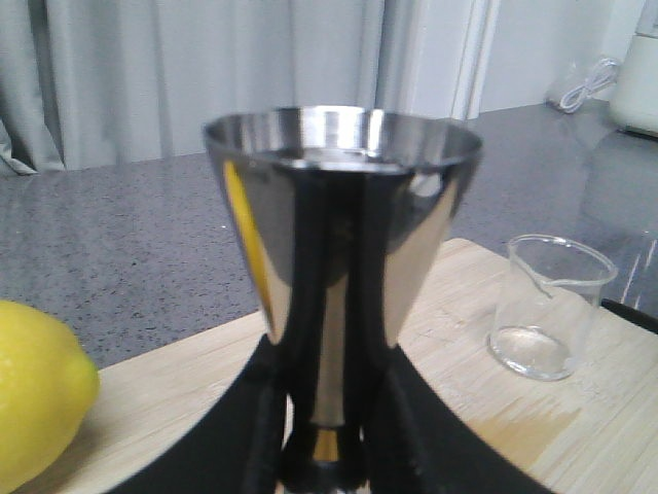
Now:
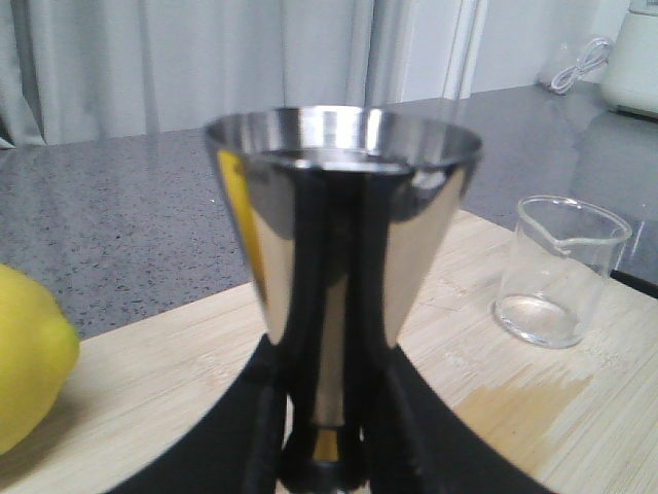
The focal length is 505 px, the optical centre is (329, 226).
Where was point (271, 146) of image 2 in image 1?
moved
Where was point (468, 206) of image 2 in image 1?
[469, 232]
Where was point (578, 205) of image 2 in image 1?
[567, 244]
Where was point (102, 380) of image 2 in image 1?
[119, 408]
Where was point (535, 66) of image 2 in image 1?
[544, 84]
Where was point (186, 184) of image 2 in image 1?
[199, 210]
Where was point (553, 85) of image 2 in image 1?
[562, 105]
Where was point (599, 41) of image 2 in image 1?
[608, 62]
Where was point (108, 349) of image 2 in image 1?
[124, 378]
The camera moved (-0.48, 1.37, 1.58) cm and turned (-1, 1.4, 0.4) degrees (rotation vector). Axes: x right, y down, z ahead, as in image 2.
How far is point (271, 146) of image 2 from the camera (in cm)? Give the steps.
Same point in image 1: it moved, so can't triangulate
Depth ~ 10.4 cm
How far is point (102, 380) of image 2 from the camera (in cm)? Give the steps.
Same point in image 1: (119, 408)
Lens distortion: small
With the camera's turn undone = (119, 408) rotated by (1, -1.4, -0.4) degrees = (107, 401)
Disparity in y = 401 - 380 = 21 px
Pixels from centre = 401 - 226 = 175 px
Depth = (focal length * move down - pixels from centre * move ahead) / disparity = (505 * 1.37 - 175 * 1.58) / 21 = (691.85 - 276.5) / 21 = 415.35 / 21 = 19.8 cm
